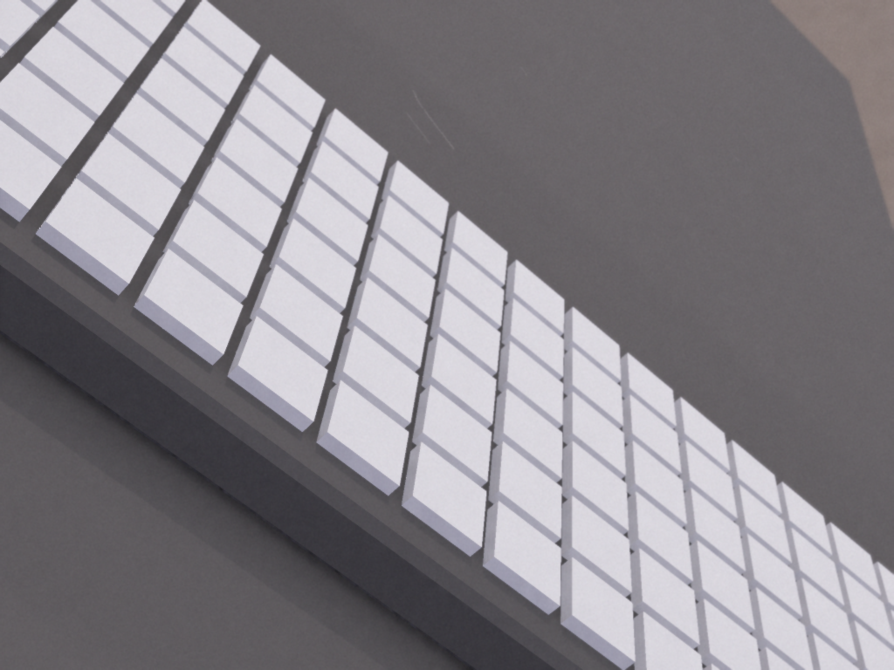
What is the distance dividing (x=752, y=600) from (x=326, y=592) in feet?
0.386

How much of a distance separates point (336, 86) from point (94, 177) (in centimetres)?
15.2

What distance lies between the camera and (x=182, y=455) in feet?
0.761

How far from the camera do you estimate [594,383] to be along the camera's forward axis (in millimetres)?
329

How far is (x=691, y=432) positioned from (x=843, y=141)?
0.581 meters

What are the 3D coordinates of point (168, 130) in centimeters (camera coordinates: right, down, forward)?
(-5.2, -3.8, 26.7)

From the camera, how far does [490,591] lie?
248 mm

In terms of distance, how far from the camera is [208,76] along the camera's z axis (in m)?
0.294

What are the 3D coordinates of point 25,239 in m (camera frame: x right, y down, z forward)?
(-0.065, -0.015, 0.221)

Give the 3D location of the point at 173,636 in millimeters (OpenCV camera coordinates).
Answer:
(-40, 44, 209)

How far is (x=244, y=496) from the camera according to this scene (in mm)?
235

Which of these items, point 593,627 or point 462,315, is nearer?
point 593,627

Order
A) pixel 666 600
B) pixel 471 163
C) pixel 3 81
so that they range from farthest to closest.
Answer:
1. pixel 471 163
2. pixel 666 600
3. pixel 3 81

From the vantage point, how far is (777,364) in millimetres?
496

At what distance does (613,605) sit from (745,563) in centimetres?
7.0

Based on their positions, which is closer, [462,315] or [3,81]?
[3,81]

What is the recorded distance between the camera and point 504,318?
1.065 ft

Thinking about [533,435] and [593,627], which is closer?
[593,627]

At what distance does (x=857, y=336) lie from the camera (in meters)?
0.597

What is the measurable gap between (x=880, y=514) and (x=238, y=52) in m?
0.273

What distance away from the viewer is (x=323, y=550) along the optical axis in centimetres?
24.0

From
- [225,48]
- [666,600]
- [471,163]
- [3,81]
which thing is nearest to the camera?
[3,81]
